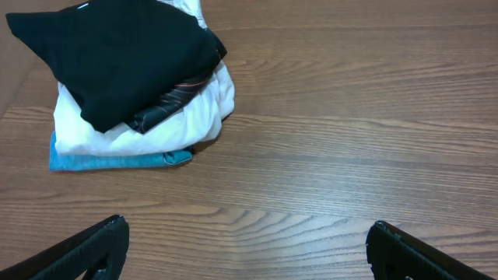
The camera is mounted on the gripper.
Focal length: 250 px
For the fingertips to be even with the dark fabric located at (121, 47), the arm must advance 30 cm.
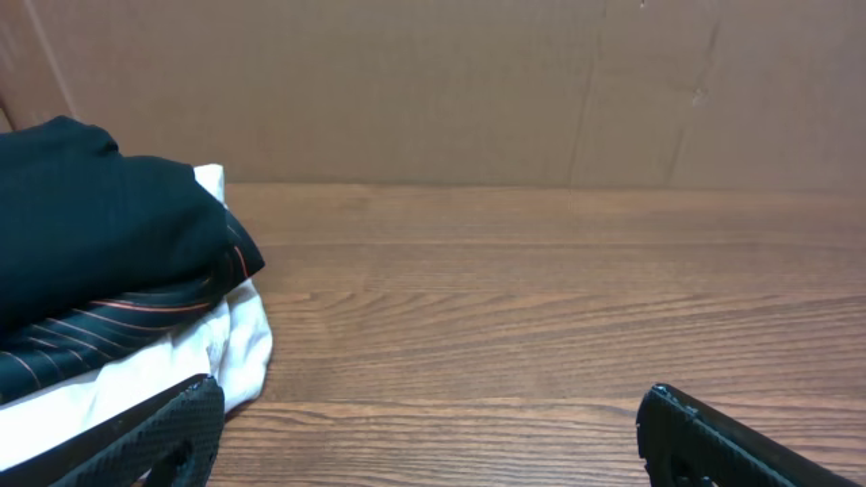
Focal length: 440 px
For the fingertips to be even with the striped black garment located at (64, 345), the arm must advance 10 cm.
